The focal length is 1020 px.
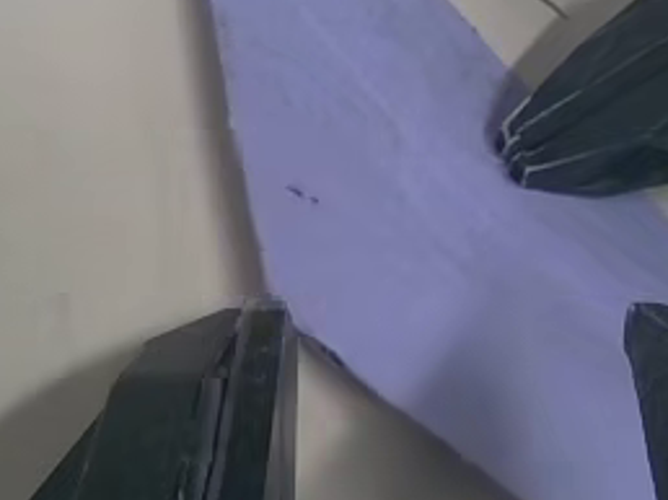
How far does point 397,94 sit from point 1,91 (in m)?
0.051

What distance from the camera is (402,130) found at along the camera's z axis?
0.422 feet

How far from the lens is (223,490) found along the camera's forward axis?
0.222ft

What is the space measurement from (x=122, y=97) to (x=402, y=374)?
0.042m

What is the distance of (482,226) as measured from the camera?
0.429 ft

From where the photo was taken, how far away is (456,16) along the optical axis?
148 mm

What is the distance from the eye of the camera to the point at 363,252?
0.115 meters

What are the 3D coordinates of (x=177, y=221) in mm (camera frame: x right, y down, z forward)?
(-16, -3, 105)

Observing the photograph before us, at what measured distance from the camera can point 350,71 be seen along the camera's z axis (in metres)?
0.127

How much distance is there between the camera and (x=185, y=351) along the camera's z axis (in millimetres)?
82

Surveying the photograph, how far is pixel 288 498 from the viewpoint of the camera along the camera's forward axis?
8.7cm

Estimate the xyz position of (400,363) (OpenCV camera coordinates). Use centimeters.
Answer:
(0.7, 1.2, 11.1)

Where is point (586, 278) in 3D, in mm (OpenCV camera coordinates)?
(35, 4, 141)

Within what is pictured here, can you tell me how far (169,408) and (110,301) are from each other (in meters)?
0.027

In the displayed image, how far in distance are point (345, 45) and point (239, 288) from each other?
0.130ft

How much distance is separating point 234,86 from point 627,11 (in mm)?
56

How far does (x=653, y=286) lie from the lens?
0.151 meters

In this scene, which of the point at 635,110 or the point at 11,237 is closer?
the point at 11,237
